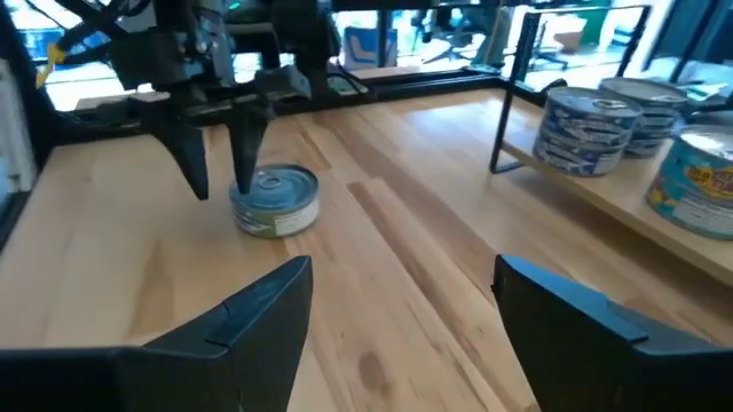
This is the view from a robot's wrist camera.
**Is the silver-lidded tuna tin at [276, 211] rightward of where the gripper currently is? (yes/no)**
No.

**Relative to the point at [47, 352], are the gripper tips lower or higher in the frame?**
Higher.

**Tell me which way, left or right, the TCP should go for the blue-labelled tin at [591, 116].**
Right.

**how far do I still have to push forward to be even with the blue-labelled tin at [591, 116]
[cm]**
About 25.3 cm.

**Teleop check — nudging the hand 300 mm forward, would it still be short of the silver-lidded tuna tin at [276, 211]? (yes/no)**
No.

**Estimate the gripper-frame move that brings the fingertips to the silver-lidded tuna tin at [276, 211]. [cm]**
Left: 9.8 cm, down: 6.3 cm and forward: 21.3 cm.

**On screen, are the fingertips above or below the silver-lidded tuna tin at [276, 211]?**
Below.

